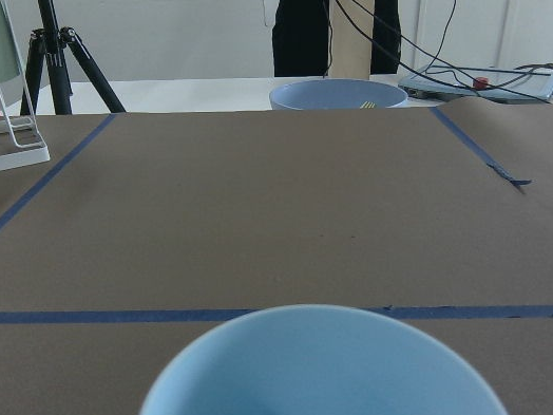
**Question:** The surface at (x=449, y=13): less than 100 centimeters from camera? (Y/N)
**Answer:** N

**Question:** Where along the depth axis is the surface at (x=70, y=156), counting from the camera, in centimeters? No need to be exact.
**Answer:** about 49 centimeters

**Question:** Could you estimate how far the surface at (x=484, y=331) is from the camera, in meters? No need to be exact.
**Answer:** about 0.25 meters

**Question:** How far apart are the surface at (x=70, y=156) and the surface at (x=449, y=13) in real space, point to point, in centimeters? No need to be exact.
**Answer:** about 232 centimeters

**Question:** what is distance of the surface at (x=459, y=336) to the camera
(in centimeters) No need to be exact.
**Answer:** about 25 centimeters

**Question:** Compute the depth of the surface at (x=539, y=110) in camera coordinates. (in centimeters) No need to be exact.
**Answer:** about 60 centimeters

